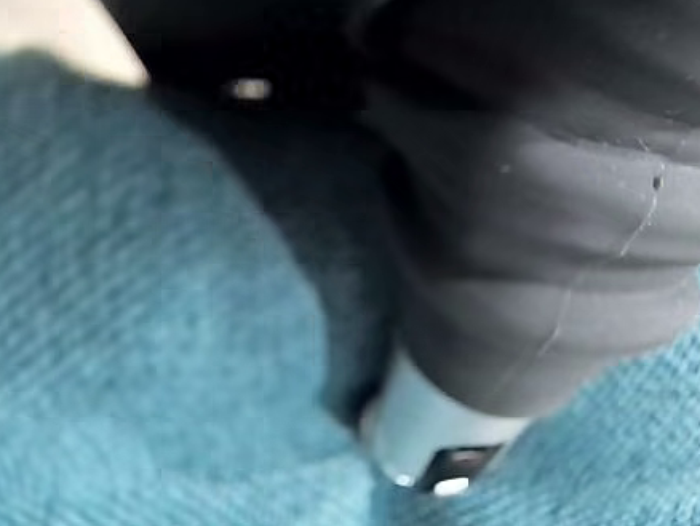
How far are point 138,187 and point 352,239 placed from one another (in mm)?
34

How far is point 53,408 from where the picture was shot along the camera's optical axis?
0.08 metres

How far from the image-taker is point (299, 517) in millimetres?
87

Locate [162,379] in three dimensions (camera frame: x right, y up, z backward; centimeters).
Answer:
(-3.0, -1.9, -8.0)

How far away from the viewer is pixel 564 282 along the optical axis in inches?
2.37

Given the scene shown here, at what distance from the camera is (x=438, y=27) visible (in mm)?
61

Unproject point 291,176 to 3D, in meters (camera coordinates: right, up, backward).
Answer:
(-0.009, 0.014, -0.085)

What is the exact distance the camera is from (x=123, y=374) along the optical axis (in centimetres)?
7.9

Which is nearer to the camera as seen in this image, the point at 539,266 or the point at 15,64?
the point at 539,266

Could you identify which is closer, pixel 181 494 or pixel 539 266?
pixel 539 266

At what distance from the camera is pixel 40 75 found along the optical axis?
0.09 meters

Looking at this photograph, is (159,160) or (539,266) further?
(159,160)

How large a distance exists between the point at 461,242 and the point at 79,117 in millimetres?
63

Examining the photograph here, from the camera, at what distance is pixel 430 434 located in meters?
0.08

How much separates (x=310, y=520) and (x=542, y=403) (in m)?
0.05

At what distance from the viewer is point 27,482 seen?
0.08 metres

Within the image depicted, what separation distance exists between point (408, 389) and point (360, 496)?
3.0cm

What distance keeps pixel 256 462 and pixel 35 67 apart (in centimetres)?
7.6

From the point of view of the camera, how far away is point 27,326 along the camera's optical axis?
76mm

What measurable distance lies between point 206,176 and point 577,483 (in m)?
0.09

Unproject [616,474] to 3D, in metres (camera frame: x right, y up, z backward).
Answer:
(0.049, -0.038, -0.085)
